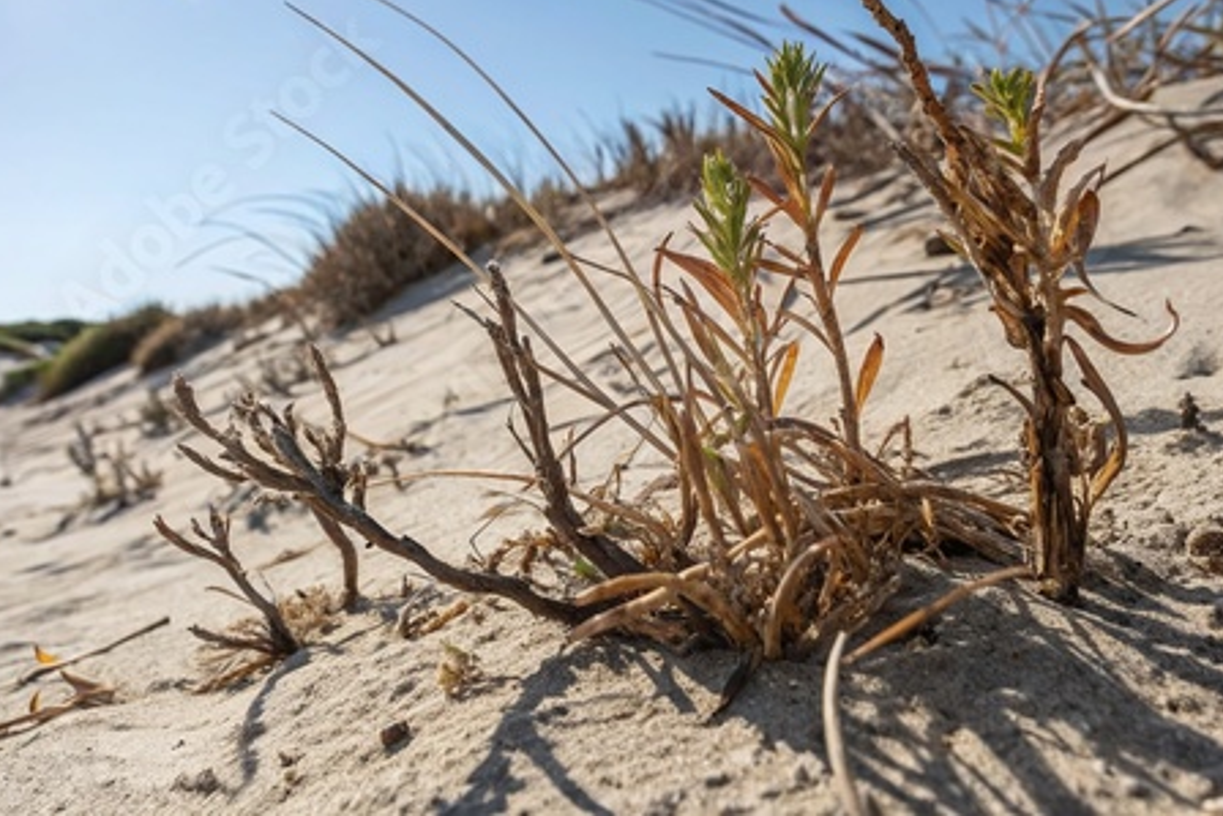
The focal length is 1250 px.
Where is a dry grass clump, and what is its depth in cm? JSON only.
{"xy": [702, 416], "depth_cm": 66.6}
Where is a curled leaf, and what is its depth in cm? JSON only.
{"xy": [1120, 342], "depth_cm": 60.5}
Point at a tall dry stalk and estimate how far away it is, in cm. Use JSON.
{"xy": [1019, 271], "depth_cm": 57.7}
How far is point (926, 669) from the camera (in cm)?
57.8
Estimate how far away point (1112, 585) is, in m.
0.63
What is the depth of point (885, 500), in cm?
67.0
